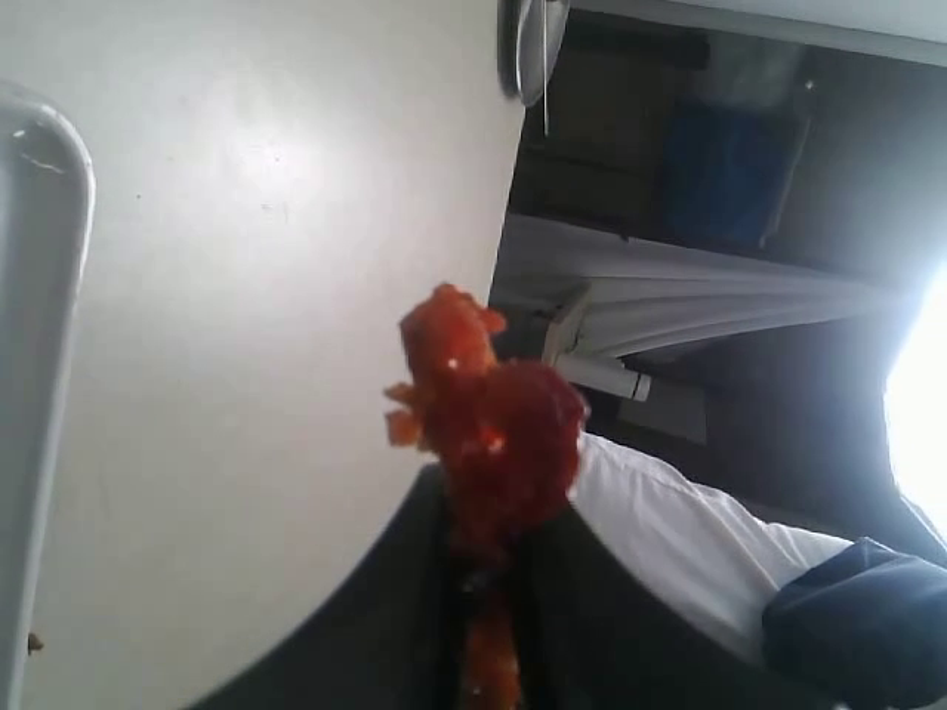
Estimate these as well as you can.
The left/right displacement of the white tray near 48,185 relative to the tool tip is 12 cm to the left.
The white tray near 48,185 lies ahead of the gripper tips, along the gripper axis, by 11 cm.
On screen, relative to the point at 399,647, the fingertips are higher.
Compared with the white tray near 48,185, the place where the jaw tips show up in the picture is lower.
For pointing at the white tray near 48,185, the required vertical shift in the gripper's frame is up.
